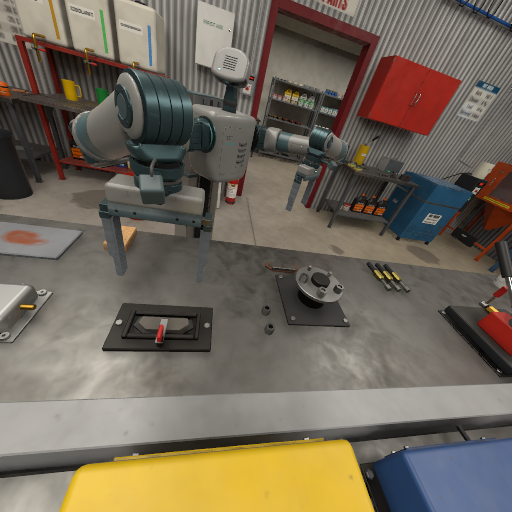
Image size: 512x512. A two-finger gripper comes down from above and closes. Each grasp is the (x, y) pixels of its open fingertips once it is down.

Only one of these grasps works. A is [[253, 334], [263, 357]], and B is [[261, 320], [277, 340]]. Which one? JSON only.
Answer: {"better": "B", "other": "misses"}

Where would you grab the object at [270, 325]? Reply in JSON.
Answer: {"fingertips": [[261, 326], [277, 335]]}

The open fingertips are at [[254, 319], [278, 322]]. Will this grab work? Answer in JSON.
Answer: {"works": false, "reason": "misses"}

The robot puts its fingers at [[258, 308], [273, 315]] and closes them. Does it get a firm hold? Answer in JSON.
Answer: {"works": true}

